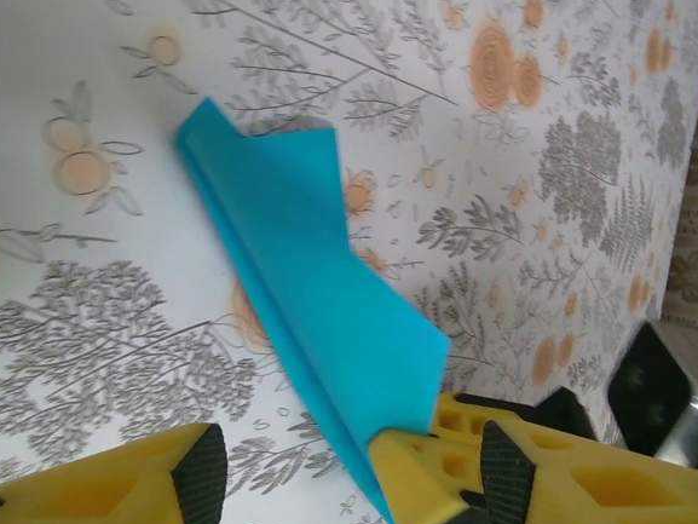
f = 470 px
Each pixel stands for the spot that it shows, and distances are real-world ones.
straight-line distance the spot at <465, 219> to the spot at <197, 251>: 6.1 inches
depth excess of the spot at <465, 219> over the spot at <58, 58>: 5.4 inches
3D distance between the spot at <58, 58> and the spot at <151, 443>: 3.9 inches
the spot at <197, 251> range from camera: 5.9 inches
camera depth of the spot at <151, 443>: 3.1 inches
